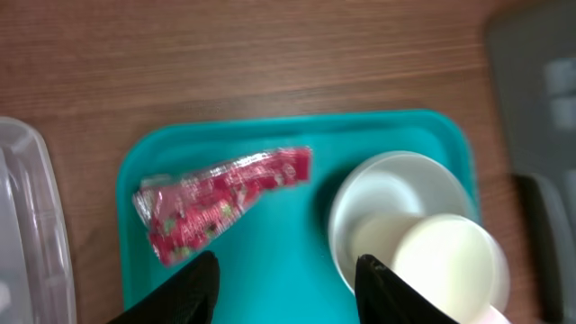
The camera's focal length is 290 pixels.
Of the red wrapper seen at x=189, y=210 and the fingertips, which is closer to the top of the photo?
The red wrapper seen at x=189, y=210 is nearer the top of the photo than the fingertips.
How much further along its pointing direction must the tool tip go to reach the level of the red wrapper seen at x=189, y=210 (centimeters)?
10.8 cm.
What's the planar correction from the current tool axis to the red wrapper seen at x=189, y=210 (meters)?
It's 0.073 m to the left and 0.055 m down.
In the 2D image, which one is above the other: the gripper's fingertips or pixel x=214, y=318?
The gripper's fingertips appear above pixel x=214, y=318 in the 2D image.
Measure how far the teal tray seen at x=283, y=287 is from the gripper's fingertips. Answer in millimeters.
Close to 164 mm.
